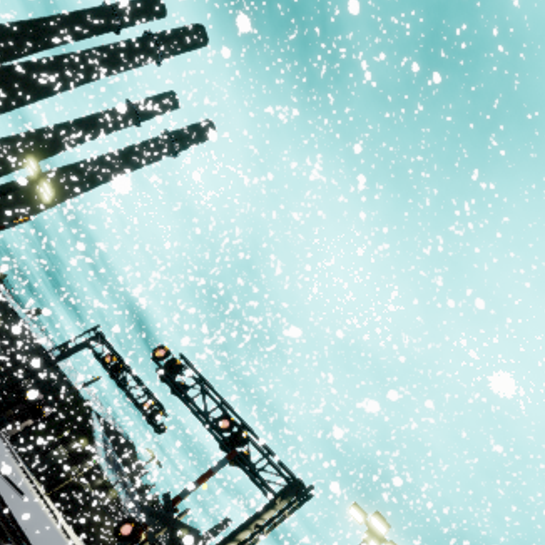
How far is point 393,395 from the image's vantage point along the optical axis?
6903mm

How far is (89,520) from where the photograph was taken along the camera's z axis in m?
57.0

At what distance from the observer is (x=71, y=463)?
61.1 metres

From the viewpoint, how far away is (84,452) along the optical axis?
6147cm

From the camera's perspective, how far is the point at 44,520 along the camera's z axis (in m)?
39.1

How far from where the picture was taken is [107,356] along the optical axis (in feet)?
107
